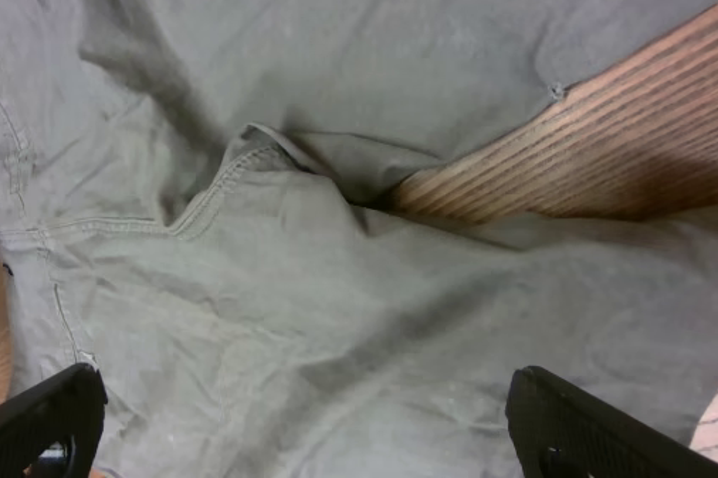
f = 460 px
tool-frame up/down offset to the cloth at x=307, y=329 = down by 10 centimeters
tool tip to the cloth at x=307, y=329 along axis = 15 centimeters
